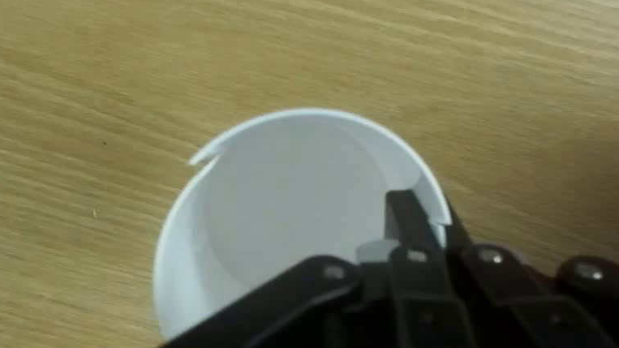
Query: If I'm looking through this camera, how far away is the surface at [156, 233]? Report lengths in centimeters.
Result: 28.8 centimeters
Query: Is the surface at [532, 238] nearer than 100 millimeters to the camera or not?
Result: no
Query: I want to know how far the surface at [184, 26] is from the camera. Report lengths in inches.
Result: 10.4 inches
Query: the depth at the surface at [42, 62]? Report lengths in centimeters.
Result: 26.8 centimeters
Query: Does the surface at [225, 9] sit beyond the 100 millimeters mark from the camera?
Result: yes
